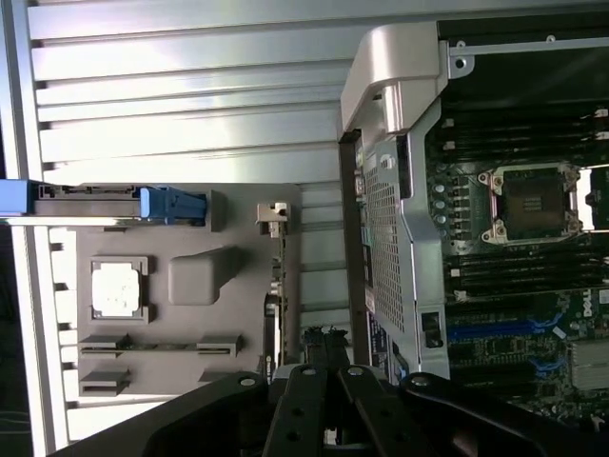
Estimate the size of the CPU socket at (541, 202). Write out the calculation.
Real span ≈ 8.2 cm
Endpoints: (490, 206), (576, 201)
Apparent span = sqrt((576 - 490)^2 + (206 - 201)^2) = 86 px
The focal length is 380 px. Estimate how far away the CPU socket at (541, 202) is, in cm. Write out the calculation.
Distance = focal length * real span / apparent span = 380 * 8.2 / 86 = 36.2 cm
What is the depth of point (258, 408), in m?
0.101
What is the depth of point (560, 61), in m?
0.228
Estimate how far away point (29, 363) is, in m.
0.371
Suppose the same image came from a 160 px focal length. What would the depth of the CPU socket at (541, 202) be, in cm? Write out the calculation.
Distance = focal length * real span / apparent span = 160 * 8.2 / 86 = 15.3 cm
